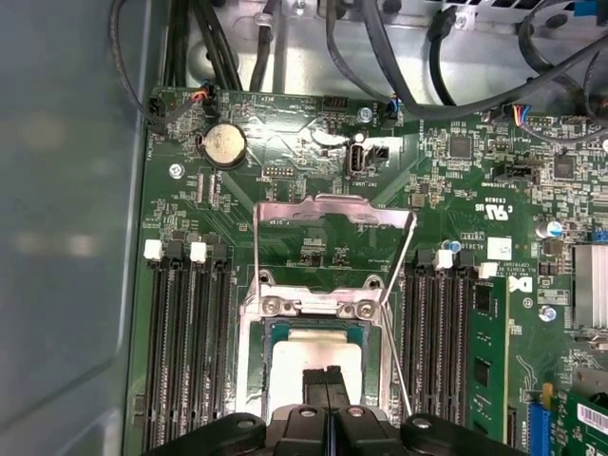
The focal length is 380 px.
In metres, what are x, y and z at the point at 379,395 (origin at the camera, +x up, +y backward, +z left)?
(-0.081, -0.186, -0.038)

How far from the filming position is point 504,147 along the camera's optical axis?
200 millimetres

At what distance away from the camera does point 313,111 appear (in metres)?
0.196

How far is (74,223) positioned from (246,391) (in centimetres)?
10.8

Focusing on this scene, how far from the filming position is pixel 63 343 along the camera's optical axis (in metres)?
0.130

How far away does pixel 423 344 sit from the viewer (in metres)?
0.187

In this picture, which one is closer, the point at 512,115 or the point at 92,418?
the point at 92,418

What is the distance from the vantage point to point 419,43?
0.215 m

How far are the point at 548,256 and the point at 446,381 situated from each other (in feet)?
0.281

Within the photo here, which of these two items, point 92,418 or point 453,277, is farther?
point 453,277

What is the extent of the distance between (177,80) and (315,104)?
7.8 cm

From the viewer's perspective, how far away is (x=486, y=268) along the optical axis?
174 millimetres

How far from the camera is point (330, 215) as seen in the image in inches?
7.50

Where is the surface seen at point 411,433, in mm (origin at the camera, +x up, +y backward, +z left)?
(-53, -98, -29)

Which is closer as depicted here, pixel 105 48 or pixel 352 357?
pixel 105 48

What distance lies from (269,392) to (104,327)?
0.080m

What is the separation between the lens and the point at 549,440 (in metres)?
0.180
